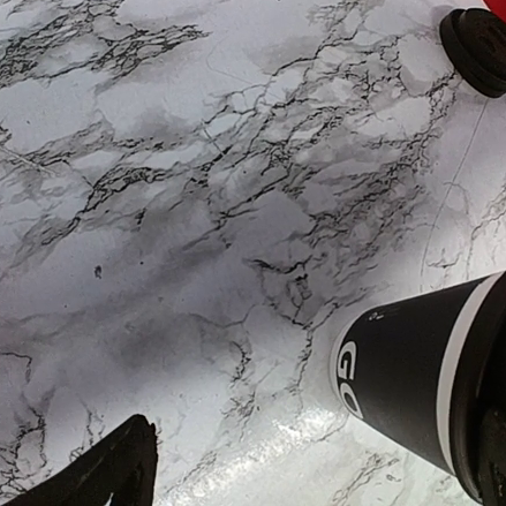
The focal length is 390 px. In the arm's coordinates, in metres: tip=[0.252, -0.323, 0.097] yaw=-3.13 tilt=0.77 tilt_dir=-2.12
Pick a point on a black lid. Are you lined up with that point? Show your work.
Black lid: pixel (483, 47)
Spot straight below the gripper: (230, 386)
Gap right in the picture ≈ 0.190 m
Gap up in the picture ≈ 0.240 m
Picture right, in the arm's axes = (cos(yaw), sin(yaw)) = (cos(-3.13), sin(-3.13)) = (-1.000, -0.012)
Picture up, in the arm's axes = (-sin(yaw), cos(yaw)) = (0.012, -1.000)
Move = gap right · picture right + gap up · picture up = 0.190 · (-1.000, -0.012) + 0.240 · (0.012, -1.000) = (-0.187, -0.242) m
New position = tip + move = (0.252, -0.323) + (-0.187, -0.242) = (0.065, -0.565) m
Length of the move = √((-0.187)² + (-0.242)²) = 0.306 m
Lined up (within 0.02 m)? 0.306 ≥ 0.02, so no
